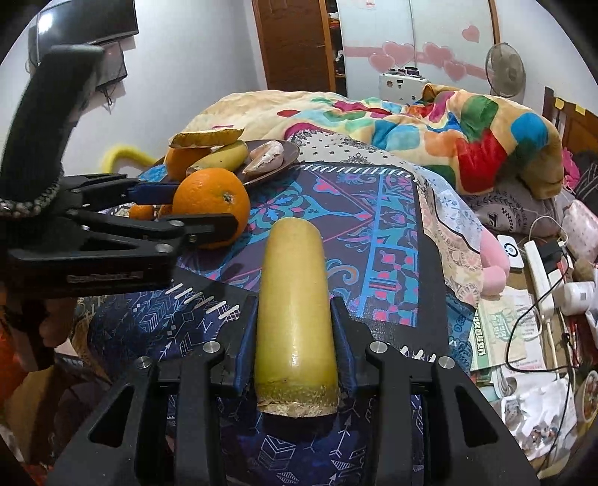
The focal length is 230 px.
How far away does the spot at pixel <412, 300> sit from the point where this was shot (inches)? Round it.
5 inches
Guess how far the spot at pixel <394, 65> is from the lens. Use inches. Round it.
52 inches
Let me know the depth of the spot at pixel <319, 353>. Use inches. Round it.
3 inches
Let me know whether the spot at pixel <409, 227> is farther from the camera than 10 inches. Reply YES or NO.
NO
what depth is the spot at pixel <350, 437> at
Use inches. Round it.
3 inches
From where this photo was taken, how far away is the spot at pixel <405, 291> (inches)? Round it.
5 inches
dist the spot at pixel <350, 437> to the spot at pixel <412, 300> (inches)? Round it.
3 inches
Please estimate how far the spot at pixel <189, 363> lies from the spot at pixel <405, 291>. Use inches. Round it.
5 inches
